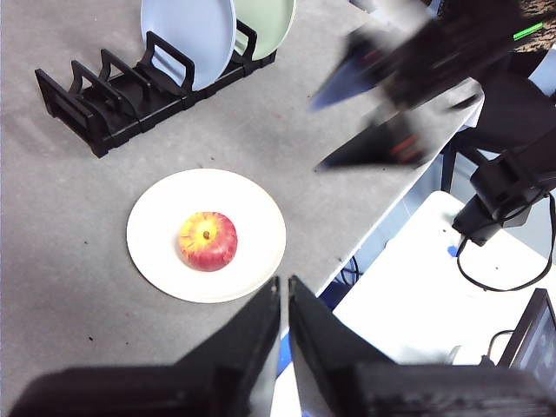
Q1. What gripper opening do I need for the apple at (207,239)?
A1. about 3 inches

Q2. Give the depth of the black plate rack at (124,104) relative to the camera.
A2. about 23 inches

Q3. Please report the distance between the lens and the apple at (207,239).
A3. about 19 inches

